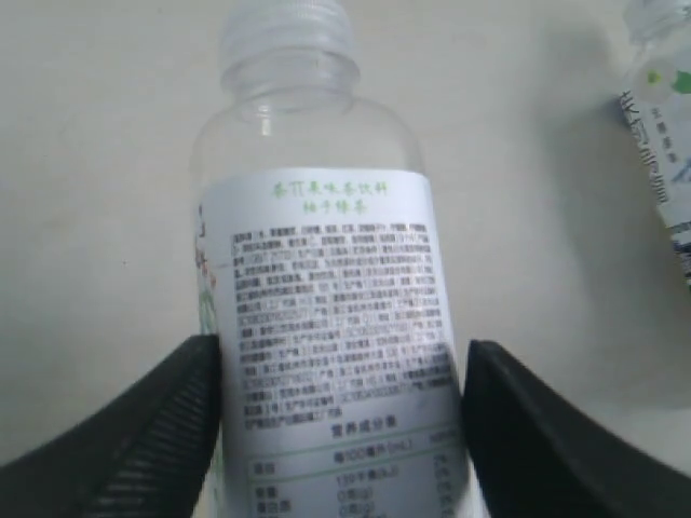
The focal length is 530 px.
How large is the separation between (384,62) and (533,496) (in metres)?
0.228

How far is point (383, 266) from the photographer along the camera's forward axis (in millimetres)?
115

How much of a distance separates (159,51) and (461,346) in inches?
7.75

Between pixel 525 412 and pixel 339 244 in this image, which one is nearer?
pixel 525 412

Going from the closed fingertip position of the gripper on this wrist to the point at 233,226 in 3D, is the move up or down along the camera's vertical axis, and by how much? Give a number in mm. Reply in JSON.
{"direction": "up", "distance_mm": 34}

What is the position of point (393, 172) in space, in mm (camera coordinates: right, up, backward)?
(12, 15, -123)

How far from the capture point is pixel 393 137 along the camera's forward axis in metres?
0.132

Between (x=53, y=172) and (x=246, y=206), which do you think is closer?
(x=246, y=206)

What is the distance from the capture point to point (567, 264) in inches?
10.52

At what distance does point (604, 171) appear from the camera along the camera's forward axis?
0.283 meters

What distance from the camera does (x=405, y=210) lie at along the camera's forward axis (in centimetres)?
12.2

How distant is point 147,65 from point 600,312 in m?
0.248

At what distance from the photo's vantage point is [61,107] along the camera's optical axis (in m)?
0.235

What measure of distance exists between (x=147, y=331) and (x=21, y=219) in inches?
2.75

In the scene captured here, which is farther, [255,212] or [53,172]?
[53,172]

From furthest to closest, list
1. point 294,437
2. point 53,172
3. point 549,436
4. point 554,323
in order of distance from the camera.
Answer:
point 554,323, point 53,172, point 294,437, point 549,436

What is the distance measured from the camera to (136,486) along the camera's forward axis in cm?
7.4

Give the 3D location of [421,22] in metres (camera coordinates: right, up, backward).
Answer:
(0.041, 0.112, -0.280)

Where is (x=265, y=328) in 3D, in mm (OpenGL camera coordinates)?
(-16, -19, -107)

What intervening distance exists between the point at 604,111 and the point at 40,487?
11.96 inches

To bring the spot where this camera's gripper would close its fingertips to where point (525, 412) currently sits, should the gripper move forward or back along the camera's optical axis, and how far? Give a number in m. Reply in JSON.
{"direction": "back", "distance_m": 0.033}

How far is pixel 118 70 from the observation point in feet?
0.798

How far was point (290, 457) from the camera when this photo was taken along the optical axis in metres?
0.101

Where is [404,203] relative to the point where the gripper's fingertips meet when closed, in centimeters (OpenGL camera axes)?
(1.2, 3.9, -0.2)

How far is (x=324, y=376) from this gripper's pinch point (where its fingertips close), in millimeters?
16

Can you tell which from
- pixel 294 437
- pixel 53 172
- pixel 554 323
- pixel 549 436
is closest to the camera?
pixel 549 436
